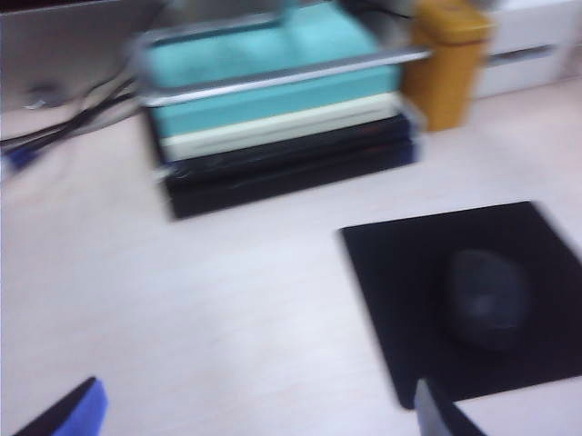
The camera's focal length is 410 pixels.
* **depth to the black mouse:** 33.2 cm
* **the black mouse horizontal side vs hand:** right
